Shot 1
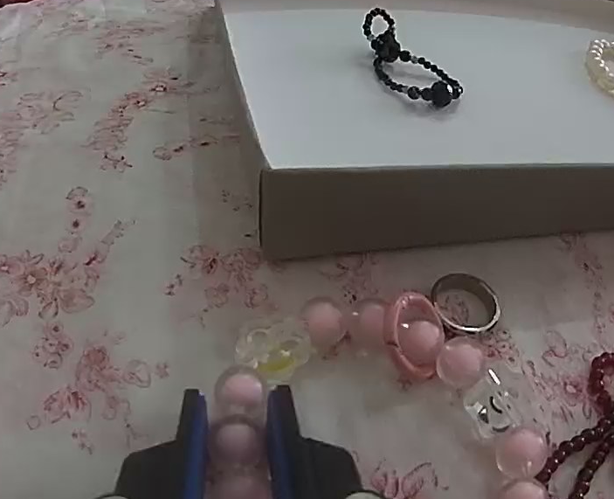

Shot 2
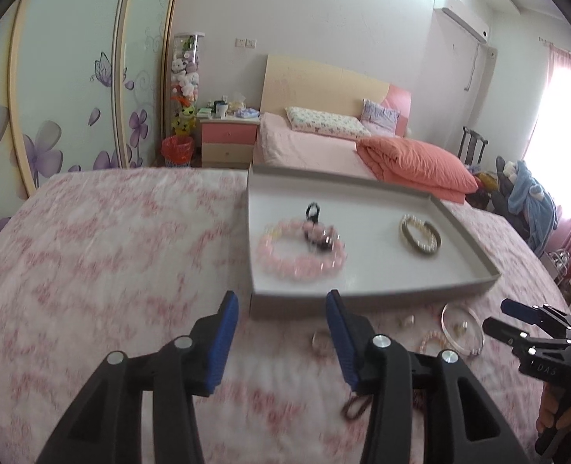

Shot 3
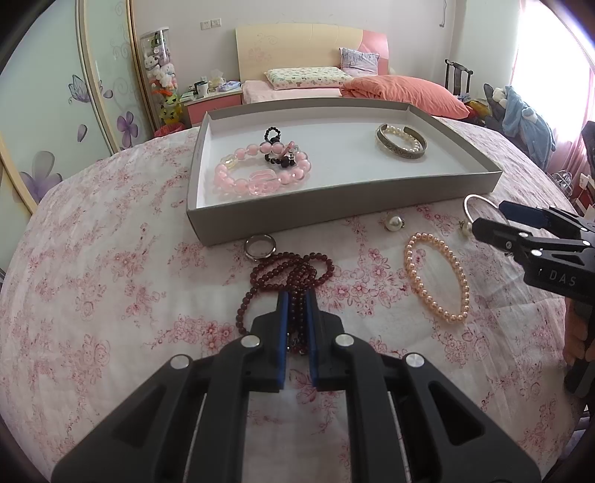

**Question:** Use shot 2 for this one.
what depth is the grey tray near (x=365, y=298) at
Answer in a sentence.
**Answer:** I'd estimate 175 millimetres.

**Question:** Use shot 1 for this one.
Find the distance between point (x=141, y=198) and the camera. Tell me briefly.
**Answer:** 177 millimetres from the camera.

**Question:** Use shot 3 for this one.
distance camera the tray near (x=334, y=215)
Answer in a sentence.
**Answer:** I'd say 164 millimetres.

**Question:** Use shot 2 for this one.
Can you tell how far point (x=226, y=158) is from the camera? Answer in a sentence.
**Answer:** It's roughly 1867 millimetres from the lens.

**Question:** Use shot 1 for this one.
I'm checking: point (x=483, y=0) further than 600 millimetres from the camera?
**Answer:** Nope.

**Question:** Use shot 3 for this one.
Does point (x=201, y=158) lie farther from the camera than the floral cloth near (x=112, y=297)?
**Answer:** Yep.

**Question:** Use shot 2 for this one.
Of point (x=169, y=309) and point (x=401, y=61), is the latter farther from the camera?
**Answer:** Yep.

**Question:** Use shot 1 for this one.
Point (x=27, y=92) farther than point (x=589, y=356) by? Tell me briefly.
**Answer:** Approximately 76 millimetres.

